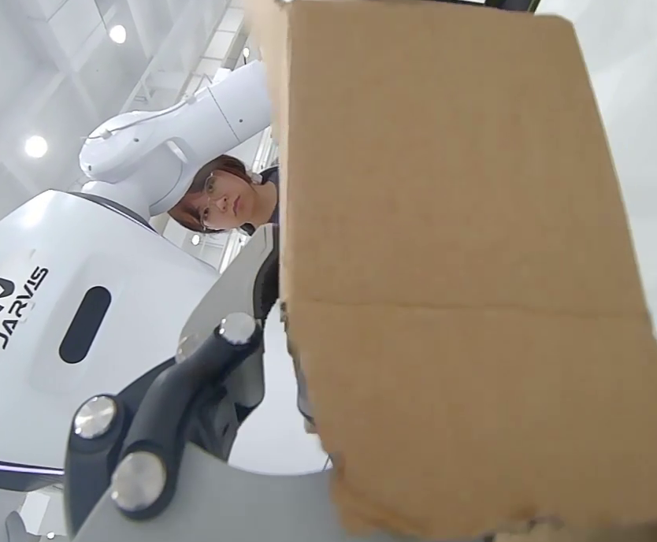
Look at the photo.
### What distance is the spot at <143, 35> from the camera at?
Roughly 467.6 centimetres.

### depth of the spot at <78, 128>
418.6 centimetres, roughly.

### Identify the one closer to the camera: the spot at <90, 68> or the spot at <534, 202>.
The spot at <534, 202> is nearer.

